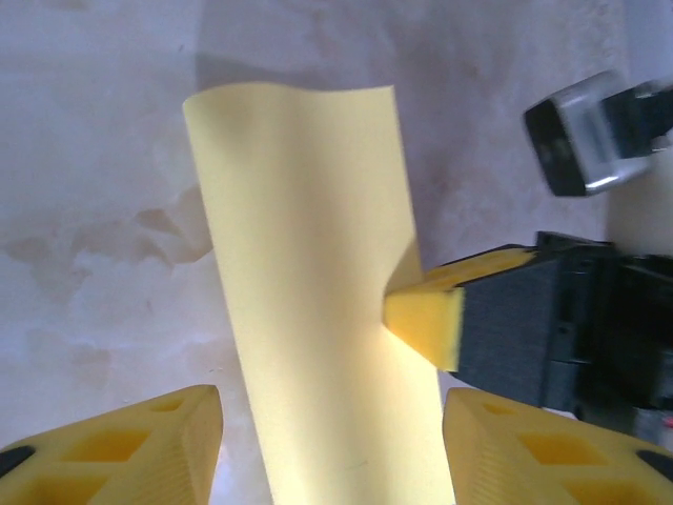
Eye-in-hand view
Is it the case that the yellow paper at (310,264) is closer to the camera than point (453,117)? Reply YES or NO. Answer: YES
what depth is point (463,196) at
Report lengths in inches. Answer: That's 10.3 inches.
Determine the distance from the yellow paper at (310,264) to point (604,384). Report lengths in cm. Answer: It's about 11.4 centimetres.
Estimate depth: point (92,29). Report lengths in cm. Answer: It's about 12.9 centimetres away.
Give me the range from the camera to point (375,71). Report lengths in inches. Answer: Its depth is about 8.4 inches.
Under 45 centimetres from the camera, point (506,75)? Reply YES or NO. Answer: YES
